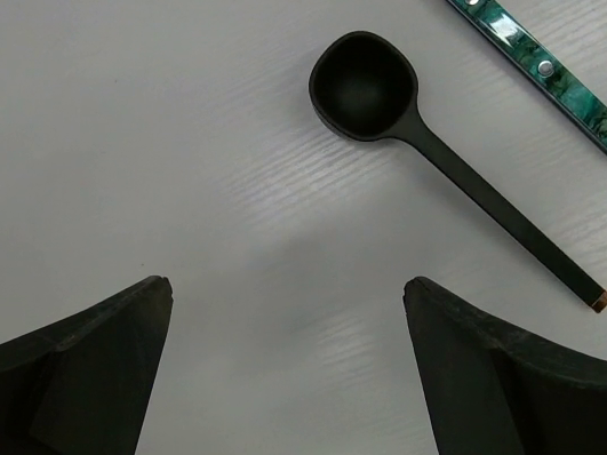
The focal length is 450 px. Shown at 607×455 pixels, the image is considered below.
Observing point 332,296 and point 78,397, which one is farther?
point 332,296

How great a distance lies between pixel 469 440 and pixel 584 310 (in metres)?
0.16

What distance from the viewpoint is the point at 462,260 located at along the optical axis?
0.737ft

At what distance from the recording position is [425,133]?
207 millimetres

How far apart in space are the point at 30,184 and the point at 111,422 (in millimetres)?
213

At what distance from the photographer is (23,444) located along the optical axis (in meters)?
0.07

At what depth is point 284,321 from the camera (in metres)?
0.25

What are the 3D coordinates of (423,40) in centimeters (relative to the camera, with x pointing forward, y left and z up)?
(21.7, -5.9, 9.1)

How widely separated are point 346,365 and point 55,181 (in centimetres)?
20.0

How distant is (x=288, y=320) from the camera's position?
0.803 ft

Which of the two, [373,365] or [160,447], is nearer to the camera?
[373,365]

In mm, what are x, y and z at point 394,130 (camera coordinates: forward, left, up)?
(206, -42, 44)

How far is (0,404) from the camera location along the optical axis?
0.07 m

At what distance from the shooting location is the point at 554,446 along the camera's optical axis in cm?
6.1

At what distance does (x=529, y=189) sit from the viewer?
8.49 inches

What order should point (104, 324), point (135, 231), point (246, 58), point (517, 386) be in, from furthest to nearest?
point (135, 231), point (246, 58), point (104, 324), point (517, 386)

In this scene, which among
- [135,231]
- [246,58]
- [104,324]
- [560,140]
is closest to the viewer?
[104,324]

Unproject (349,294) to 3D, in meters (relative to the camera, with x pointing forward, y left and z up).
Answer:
(0.237, -0.024, -0.035)

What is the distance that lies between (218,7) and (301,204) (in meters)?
0.11

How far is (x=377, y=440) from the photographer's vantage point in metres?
0.24

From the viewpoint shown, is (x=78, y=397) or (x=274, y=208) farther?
(x=274, y=208)

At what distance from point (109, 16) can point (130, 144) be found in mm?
71

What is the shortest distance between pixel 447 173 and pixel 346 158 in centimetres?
5.1
